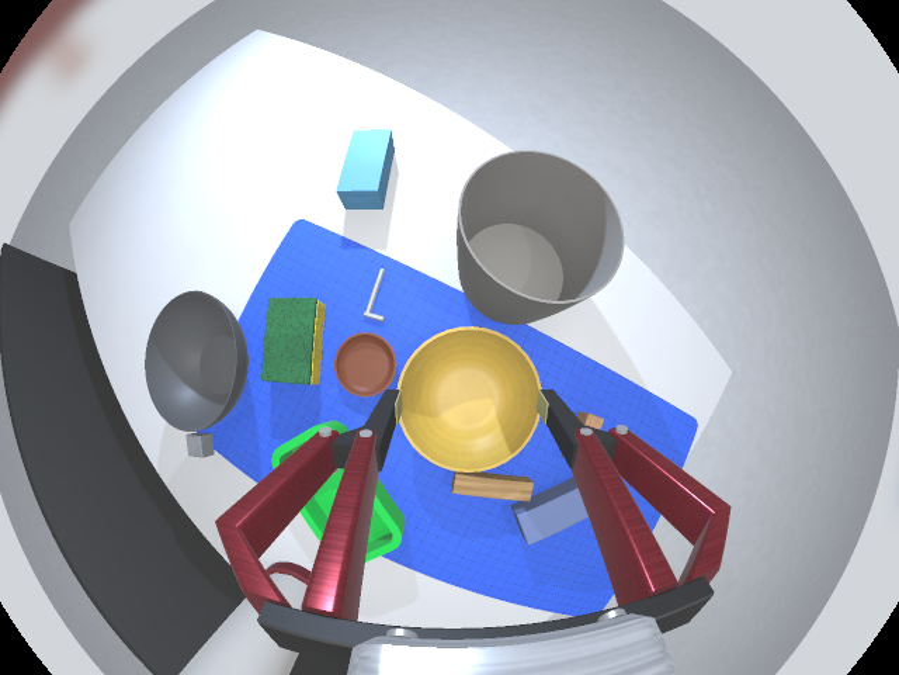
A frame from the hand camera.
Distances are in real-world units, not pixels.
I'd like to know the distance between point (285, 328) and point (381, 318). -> 10.1 cm
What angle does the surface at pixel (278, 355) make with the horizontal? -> 0°
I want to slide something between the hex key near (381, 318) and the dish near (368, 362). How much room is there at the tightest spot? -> 1.7 cm
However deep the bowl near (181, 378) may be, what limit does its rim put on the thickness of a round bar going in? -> 14.3 cm
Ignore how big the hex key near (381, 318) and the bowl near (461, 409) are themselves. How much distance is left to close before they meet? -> 6.0 cm
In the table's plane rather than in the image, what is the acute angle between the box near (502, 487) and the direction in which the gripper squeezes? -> 9°
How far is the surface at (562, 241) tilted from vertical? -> 5°
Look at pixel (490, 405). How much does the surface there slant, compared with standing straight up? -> 89°
